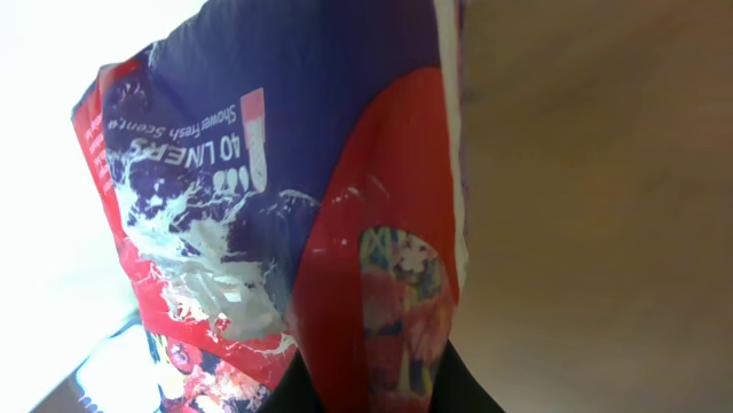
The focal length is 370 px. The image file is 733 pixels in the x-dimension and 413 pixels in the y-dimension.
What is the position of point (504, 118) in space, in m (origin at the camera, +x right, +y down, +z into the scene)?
(0.122, -0.075, 0.321)

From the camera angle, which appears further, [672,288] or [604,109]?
[604,109]

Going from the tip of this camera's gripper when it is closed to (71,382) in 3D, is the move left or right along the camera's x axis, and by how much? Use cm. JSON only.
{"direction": "left", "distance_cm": 38.4}

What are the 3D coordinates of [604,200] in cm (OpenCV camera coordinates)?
(18.4, -0.4, 28.1)

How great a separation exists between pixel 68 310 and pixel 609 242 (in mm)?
513

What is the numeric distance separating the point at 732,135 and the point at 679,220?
0.222 ft

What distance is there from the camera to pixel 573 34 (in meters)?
0.31

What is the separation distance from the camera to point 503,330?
294 mm

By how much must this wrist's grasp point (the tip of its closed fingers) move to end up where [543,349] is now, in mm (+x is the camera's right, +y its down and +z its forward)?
(137, 75, 186)

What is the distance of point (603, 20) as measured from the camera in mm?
303

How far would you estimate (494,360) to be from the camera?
0.29 metres

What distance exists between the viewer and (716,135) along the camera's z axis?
0.26 m

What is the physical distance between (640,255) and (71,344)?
22.97 inches

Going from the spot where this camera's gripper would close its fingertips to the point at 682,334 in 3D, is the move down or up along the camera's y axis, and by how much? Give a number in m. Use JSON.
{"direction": "down", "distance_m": 0.053}

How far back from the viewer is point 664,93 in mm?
277

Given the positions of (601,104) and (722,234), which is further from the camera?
(601,104)

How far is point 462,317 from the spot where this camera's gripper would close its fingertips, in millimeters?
236

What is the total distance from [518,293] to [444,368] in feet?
0.83

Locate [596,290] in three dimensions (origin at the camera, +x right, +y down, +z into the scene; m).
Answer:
(0.173, 0.064, 0.274)

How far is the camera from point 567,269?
11.16 inches

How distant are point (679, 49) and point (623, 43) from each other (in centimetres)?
3.7

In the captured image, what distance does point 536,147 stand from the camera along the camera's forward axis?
30.7 cm

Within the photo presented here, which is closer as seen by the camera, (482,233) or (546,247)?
(546,247)

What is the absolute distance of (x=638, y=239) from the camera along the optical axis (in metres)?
0.27

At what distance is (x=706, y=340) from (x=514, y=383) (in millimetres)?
127
